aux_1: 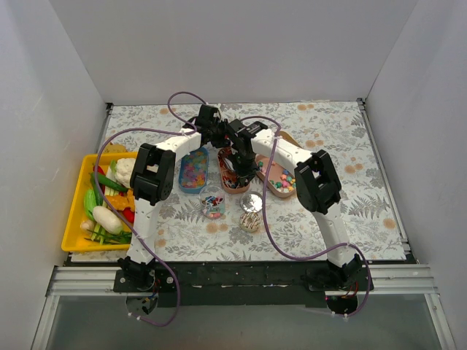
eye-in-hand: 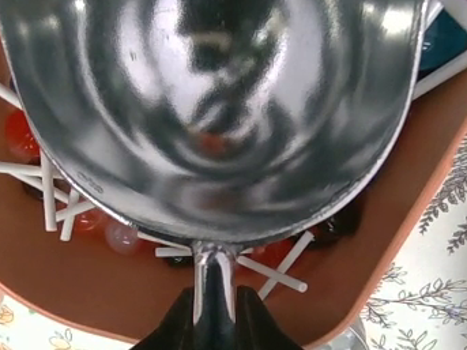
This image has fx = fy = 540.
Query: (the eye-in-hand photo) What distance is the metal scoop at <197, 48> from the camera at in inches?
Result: 3.9 inches
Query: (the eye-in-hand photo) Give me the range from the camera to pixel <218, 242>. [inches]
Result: 4.4 inches
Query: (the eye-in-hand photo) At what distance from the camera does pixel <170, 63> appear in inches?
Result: 3.9 inches
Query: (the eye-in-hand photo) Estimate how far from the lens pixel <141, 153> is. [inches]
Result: 4.2 inches
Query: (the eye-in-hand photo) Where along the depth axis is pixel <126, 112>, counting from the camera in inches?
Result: 4.1 inches
